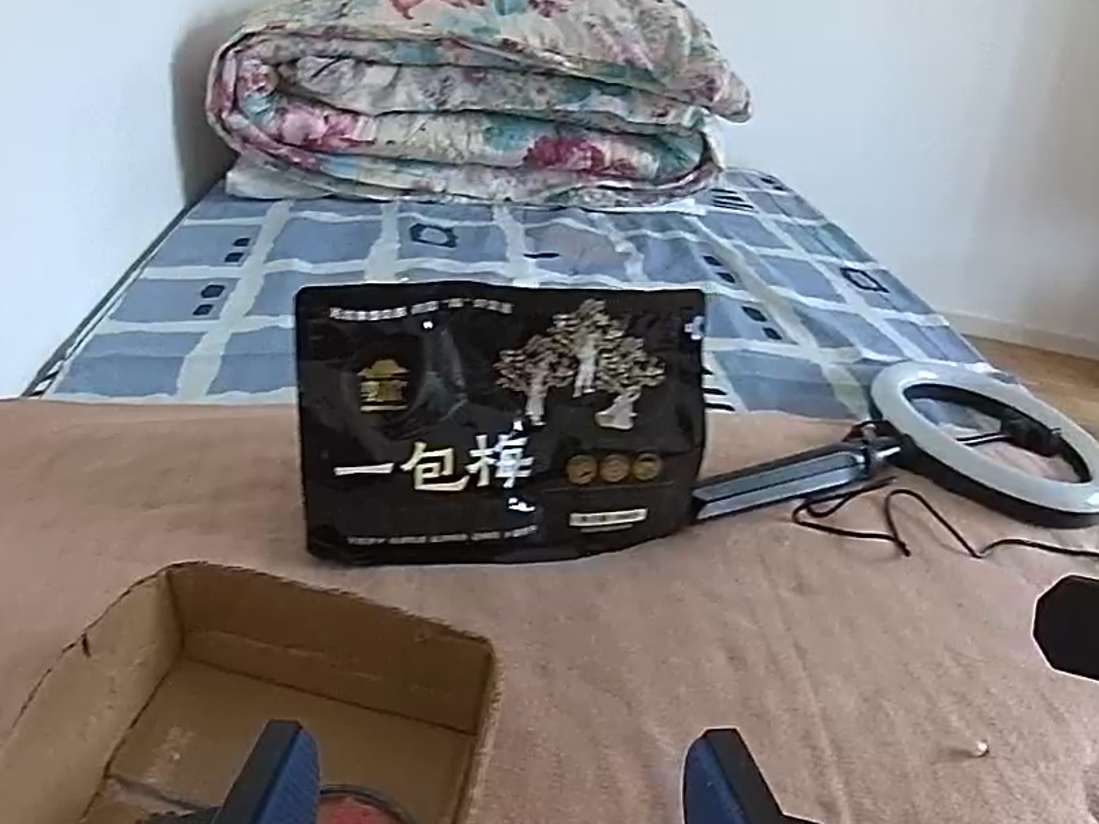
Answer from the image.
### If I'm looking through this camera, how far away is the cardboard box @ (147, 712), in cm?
Around 36.6 cm.

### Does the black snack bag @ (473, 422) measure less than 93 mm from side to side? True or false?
False

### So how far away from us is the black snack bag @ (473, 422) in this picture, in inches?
It's about 18.2 in away.

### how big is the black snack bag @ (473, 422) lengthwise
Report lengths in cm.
23.2 cm end to end.

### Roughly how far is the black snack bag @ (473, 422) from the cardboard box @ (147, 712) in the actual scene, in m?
0.231 m

